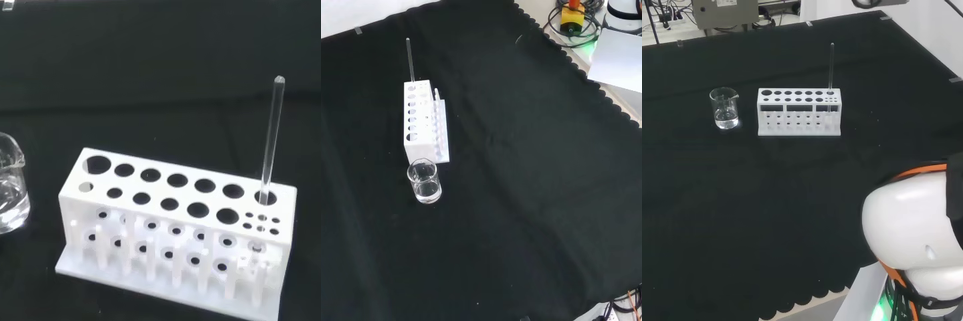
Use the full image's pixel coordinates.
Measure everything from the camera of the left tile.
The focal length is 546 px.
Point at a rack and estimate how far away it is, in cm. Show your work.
Location: (175, 242)
Edge pixels: (62, 213), (289, 256)
Size in pixels = sqrt((289 - 62)^2 + (256 - 213)^2) = 231 px
Physical size: about 22.7 cm
Depth = focal length * physical size / size in pixels = 546 * 22.7 / 231 = 53.7 cm
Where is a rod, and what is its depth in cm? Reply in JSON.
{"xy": [270, 139], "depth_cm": 46.0}
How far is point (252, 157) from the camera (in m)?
0.701
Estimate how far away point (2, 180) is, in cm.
58.5
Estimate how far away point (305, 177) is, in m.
0.673
